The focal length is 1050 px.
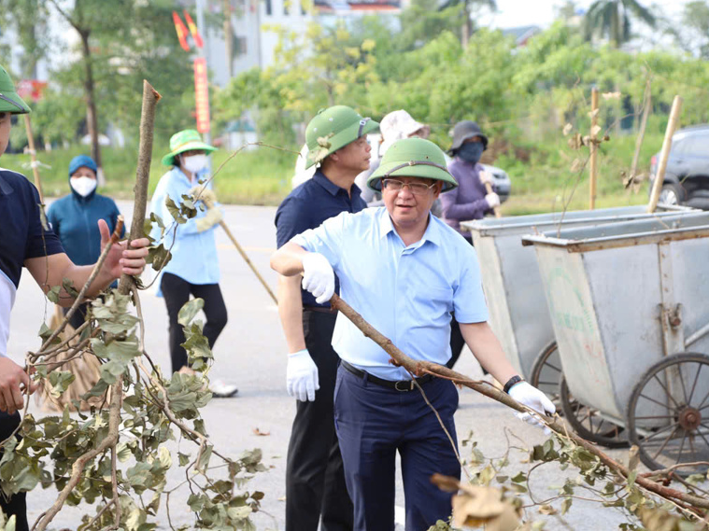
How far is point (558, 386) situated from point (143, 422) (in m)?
3.65

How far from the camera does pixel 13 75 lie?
46.6 m

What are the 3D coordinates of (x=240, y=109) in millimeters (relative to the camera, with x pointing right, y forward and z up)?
(-4079, 37892, 5587)

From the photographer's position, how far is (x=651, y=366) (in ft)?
17.4

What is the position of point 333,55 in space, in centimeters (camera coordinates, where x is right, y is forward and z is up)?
(-62, 3169, 631)

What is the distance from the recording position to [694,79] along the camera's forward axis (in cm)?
2897

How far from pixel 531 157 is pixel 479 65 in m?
3.07

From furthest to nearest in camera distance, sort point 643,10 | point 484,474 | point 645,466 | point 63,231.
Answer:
1. point 643,10
2. point 63,231
3. point 645,466
4. point 484,474

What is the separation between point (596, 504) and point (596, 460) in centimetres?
175

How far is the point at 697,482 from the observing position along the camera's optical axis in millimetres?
3807

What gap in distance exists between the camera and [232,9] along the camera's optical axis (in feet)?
211

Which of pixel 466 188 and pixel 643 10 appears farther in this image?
pixel 643 10

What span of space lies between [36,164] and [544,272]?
4.35 meters

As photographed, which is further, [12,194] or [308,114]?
[308,114]

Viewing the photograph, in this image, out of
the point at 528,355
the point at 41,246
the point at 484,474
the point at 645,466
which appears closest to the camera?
the point at 484,474

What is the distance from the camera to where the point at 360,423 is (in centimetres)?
354

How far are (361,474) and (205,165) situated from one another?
4.67 m

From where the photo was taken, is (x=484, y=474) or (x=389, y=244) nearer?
(x=484, y=474)

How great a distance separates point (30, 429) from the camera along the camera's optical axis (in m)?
3.21

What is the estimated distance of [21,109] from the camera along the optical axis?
3.15 meters

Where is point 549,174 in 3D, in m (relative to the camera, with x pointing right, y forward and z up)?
(4.84, 26.02, 2.27)

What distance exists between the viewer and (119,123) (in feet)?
150

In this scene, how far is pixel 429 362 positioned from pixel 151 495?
2.95 m
